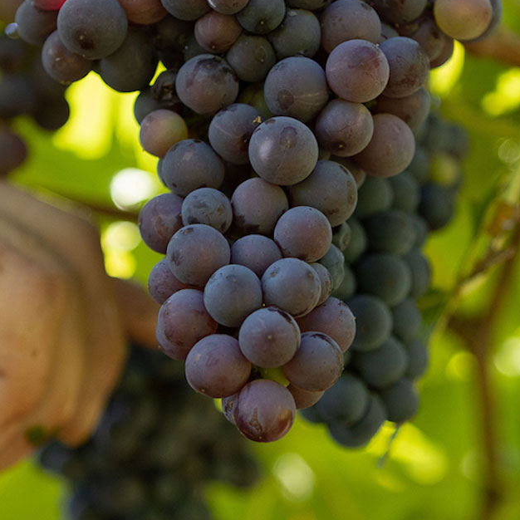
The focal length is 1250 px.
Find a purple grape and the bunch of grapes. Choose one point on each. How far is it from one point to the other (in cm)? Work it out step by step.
Purple grape: pixel (183, 322), depth ~ 32.3 cm
Bunch of grapes: pixel (252, 103), depth ~ 35.1 cm
Offset in the image plane ~ 6.3 cm
Depth offset = 35.1 - 32.3 = 2.8 cm
Distance = sqrt(offset in the image plane**2 + depth offset**2) = sqrt(6.3**2 + 2.8**2) = 6.9 cm
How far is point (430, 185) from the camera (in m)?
0.434
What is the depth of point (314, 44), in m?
0.348
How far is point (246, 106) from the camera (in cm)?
34.5
